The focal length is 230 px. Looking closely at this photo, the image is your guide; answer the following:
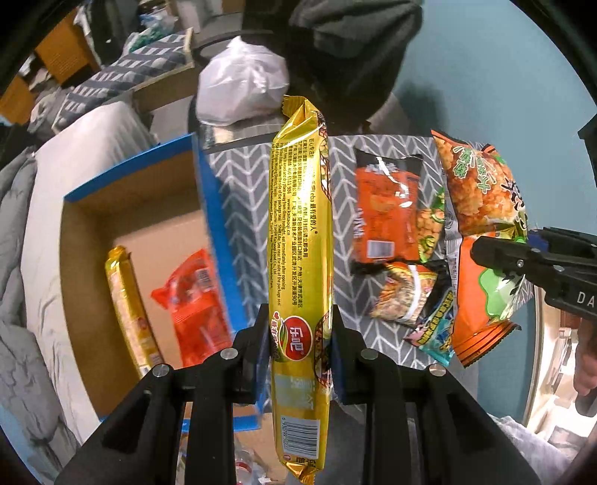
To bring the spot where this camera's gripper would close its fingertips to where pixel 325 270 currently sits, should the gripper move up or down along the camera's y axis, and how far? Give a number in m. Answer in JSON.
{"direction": "up", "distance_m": 0.027}

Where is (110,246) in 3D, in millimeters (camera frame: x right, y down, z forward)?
(-301, -8, 278)

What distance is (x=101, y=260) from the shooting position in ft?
0.85

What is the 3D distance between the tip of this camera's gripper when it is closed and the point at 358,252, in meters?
0.18

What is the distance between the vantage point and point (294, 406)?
9.0 cm

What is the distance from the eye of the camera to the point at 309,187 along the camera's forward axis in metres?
0.10

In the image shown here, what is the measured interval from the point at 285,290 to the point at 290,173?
0.05 metres

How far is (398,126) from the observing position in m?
0.78

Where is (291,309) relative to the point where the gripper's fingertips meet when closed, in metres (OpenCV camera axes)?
(-0.002, -0.011, -0.038)

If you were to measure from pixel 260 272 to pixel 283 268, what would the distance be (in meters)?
0.20

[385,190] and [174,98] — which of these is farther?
[174,98]

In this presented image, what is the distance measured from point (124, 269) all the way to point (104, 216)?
10.5cm

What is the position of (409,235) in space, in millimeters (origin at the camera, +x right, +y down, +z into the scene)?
(134, -18, 253)

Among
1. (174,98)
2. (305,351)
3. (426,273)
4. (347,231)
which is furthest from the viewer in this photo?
(174,98)

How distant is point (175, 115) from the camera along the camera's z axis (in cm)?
111.1

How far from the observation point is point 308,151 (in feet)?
0.32

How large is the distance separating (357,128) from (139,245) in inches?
28.44

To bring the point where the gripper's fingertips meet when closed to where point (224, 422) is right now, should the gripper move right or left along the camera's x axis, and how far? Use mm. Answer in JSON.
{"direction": "left", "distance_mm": 19}

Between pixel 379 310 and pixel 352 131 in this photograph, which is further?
pixel 352 131

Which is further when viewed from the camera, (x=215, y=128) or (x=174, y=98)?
(x=174, y=98)

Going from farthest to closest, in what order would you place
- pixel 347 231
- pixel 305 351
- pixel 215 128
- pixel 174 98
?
pixel 174 98
pixel 215 128
pixel 347 231
pixel 305 351

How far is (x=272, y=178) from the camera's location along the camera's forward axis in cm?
10.2

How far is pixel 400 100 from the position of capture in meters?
0.70

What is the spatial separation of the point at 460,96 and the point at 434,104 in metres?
0.13

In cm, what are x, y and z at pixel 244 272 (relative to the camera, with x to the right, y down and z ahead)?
(-6.9, 2.7, 29.2)

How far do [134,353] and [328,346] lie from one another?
11.51 inches

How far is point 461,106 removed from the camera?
0.44 metres
